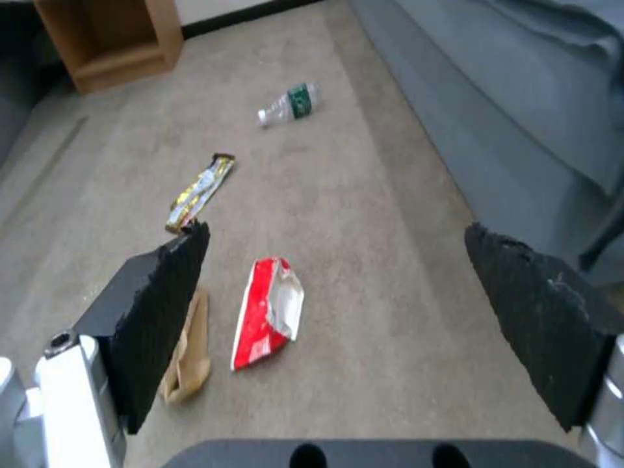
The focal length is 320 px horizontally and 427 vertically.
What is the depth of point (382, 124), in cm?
79.2
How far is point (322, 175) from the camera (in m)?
0.71
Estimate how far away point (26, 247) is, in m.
0.74
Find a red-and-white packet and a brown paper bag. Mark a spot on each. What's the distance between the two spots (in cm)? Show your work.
Red-and-white packet: pixel (270, 314), depth ≈ 44.7 cm
Brown paper bag: pixel (187, 371), depth ≈ 43.5 cm
Gap across the image ≈ 12.7 cm
Depth gap = 44.7 - 43.5 = 1.2 cm
Distance = √(gap across the image² + depth gap²) = √(12.7² + 1.2²) = 12.8 cm
